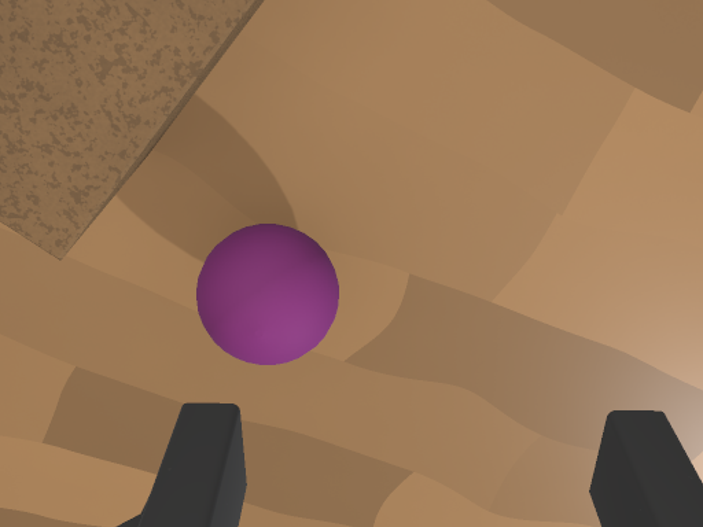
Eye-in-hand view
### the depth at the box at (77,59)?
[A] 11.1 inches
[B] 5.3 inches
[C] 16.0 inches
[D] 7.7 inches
B

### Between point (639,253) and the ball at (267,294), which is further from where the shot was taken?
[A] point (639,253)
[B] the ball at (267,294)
A

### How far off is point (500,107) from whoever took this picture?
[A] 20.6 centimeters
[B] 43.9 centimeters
A

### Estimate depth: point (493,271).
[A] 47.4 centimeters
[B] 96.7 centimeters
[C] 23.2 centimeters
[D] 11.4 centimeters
C

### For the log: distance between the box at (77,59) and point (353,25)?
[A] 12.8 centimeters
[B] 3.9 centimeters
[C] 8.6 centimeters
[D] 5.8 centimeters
C

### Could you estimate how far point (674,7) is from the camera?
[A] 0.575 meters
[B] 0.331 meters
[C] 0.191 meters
C

